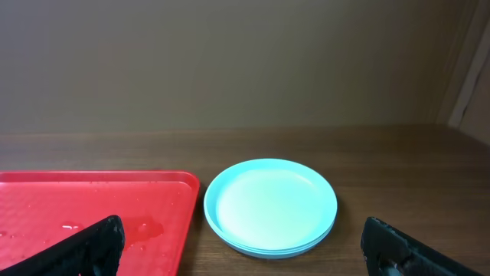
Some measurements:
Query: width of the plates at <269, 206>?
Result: It measures about 17.9 cm.
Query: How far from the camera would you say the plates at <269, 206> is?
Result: That's 36.2 cm.
